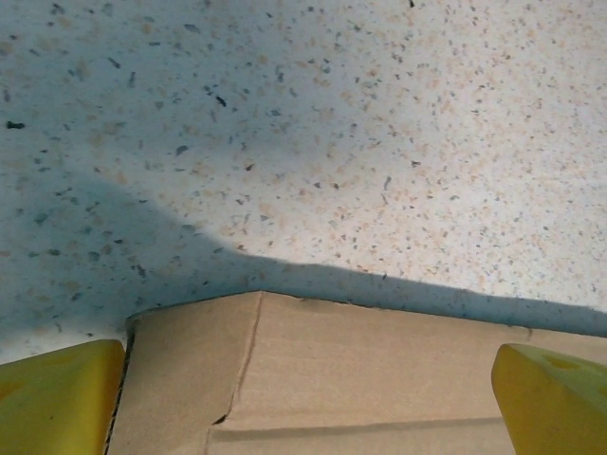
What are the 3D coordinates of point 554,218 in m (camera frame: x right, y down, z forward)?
(0.152, -0.005, 0.221)

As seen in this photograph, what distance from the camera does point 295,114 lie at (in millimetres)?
139

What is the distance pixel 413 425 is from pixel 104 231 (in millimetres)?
155

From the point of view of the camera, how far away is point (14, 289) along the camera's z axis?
0.101 metres

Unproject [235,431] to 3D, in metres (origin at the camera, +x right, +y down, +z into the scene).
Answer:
(-0.023, 0.071, 0.127)

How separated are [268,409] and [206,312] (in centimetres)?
4.5

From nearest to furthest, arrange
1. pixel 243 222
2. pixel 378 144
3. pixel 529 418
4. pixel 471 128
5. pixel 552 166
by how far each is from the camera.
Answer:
pixel 529 418
pixel 243 222
pixel 378 144
pixel 471 128
pixel 552 166

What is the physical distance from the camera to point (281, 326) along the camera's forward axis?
129 millimetres

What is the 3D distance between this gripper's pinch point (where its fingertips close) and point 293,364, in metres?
0.043

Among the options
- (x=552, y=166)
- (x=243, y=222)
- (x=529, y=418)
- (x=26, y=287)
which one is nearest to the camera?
(x=529, y=418)

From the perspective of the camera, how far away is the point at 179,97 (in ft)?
0.391

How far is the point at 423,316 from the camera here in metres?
0.164

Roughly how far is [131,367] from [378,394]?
0.330 ft

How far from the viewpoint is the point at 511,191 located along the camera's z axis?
20.1 cm

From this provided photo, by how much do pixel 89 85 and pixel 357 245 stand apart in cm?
10.9

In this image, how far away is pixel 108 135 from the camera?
110mm

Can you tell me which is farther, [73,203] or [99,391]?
[73,203]

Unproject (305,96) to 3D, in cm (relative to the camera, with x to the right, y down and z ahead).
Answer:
(0.1, -5.0, 14.1)

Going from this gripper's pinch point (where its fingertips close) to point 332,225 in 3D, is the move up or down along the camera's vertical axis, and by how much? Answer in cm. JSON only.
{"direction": "up", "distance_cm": 3.5}

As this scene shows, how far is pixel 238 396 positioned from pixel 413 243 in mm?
98

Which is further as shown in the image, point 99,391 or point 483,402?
point 483,402

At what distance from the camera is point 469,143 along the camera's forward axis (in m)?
0.184

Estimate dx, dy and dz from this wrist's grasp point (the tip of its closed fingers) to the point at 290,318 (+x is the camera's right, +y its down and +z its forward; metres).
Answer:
(-0.006, -0.002, 0.038)

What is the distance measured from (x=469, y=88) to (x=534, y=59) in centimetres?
5.9

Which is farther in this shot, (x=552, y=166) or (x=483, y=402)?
(x=552, y=166)

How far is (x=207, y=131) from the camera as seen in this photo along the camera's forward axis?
124mm

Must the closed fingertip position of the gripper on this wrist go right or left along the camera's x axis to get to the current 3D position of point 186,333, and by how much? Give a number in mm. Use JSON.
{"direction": "left", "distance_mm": 38}
